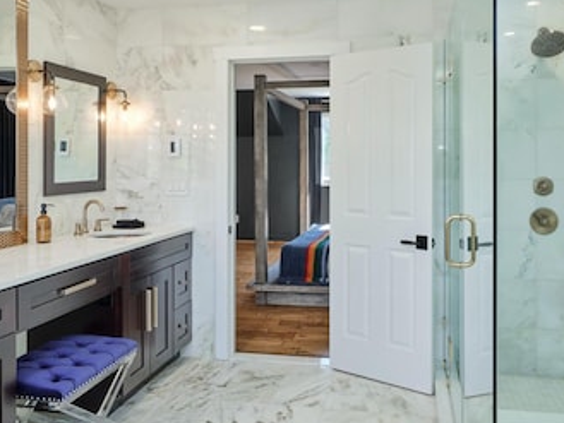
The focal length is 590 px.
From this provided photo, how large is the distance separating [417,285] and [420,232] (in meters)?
0.31

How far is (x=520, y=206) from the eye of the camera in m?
2.15

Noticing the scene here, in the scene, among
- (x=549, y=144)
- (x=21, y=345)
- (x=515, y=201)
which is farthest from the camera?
(x=21, y=345)

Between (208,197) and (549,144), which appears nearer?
(549,144)

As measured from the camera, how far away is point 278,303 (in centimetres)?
567

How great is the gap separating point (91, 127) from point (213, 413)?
77.1 inches

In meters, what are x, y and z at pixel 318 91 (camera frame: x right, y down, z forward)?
(0.47, -1.60, 7.93)

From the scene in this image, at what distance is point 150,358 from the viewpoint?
3.41 m

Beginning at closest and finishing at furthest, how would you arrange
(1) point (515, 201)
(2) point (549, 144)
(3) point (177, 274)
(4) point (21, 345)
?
(1) point (515, 201), (2) point (549, 144), (4) point (21, 345), (3) point (177, 274)

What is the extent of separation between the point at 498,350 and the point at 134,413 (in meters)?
1.98

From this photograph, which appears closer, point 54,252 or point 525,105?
point 525,105

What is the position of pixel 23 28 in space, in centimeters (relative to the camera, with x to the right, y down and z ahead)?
(-139, -98, 313)

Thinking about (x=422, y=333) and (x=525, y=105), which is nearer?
(x=525, y=105)

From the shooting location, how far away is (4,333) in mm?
2116

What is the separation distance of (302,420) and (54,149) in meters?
2.07

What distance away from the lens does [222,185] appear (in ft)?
13.1

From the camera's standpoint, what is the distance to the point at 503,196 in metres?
1.98

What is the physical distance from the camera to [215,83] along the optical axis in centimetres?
398

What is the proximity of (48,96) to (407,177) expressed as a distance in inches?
83.3

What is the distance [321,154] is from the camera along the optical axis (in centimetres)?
950

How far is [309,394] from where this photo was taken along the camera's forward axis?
342 cm

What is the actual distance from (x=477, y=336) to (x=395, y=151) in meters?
1.45

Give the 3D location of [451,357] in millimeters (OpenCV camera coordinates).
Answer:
(902, 778, 3178)
